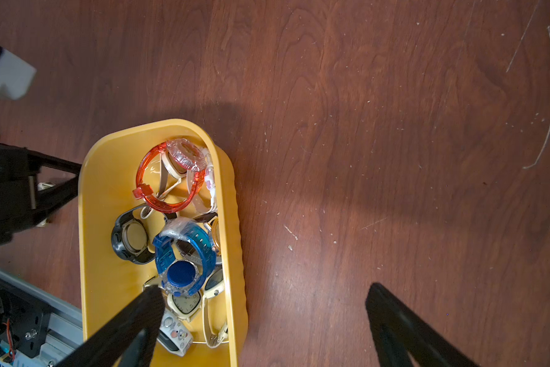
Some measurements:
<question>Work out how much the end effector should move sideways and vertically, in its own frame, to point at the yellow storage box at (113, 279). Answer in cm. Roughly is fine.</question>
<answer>Left by 17 centimeters, then down by 10 centimeters.</answer>
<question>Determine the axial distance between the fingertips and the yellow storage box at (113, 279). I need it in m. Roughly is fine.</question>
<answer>Approx. 0.09 meters.</answer>
